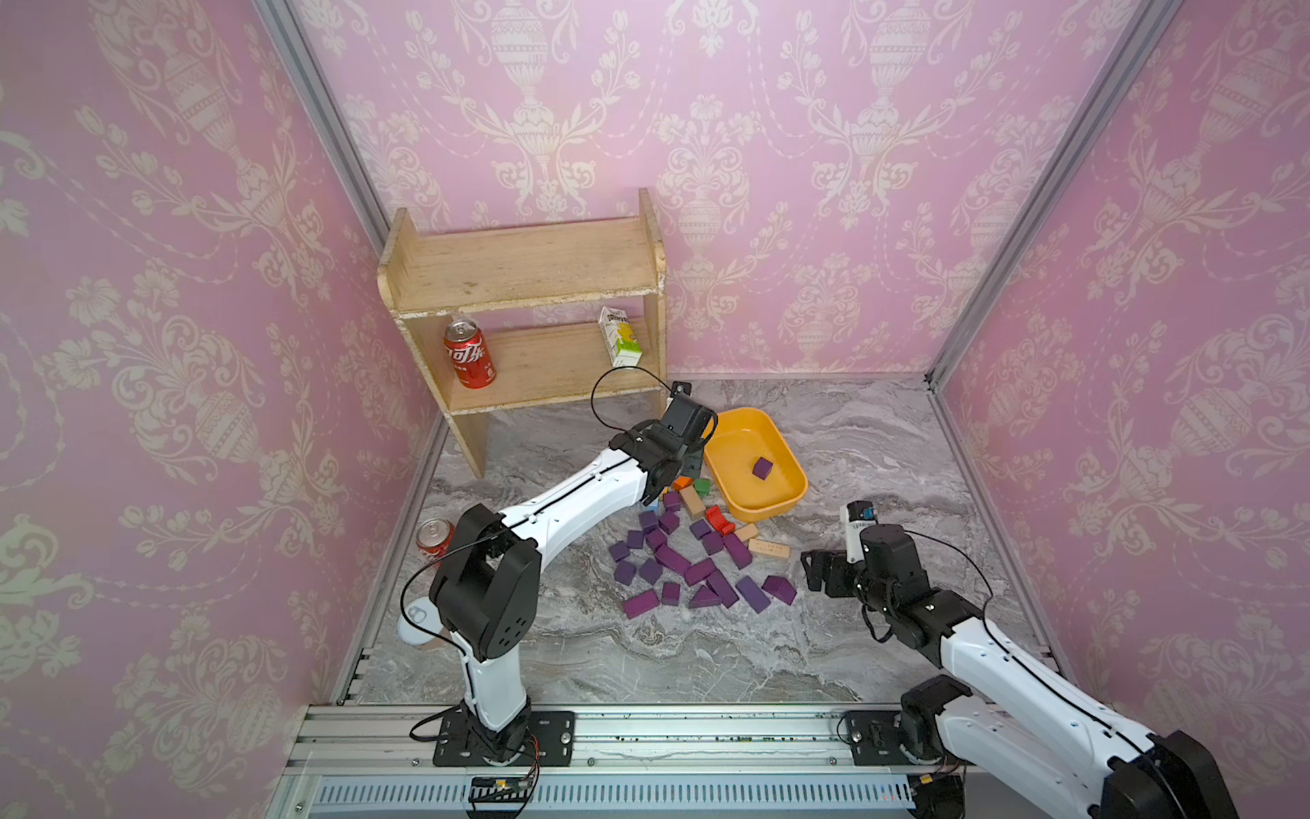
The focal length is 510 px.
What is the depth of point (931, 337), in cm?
118.0
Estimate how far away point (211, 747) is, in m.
0.622
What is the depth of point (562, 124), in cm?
82.9
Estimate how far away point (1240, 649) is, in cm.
61.2
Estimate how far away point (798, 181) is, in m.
0.892
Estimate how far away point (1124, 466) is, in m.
0.766
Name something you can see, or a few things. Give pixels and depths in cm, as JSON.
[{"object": "purple brick", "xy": [780, 587], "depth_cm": 88.0}, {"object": "purple brick", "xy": [757, 598], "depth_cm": 88.7}, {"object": "engraved natural wood brick", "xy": [755, 547], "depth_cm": 94.1}, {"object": "aluminium base rail", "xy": [630, 761], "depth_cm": 74.1}, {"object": "purple brick", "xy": [633, 606], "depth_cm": 88.1}, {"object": "beige wood brick", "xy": [692, 501], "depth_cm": 98.9}]
